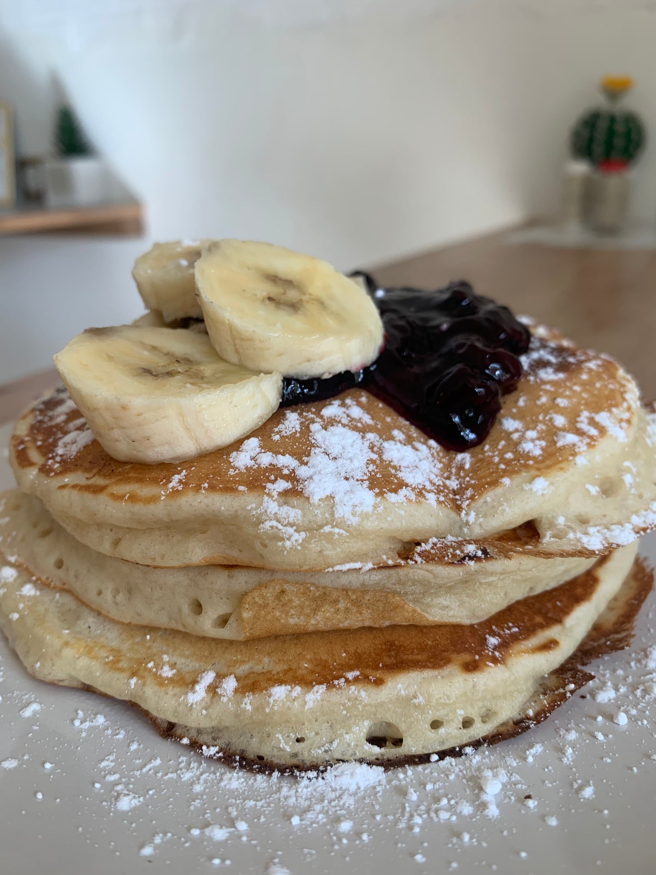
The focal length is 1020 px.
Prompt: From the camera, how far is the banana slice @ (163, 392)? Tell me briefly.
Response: Estimated at 0.160 m.

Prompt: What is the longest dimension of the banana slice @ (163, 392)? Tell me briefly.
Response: 0.035 m or so.

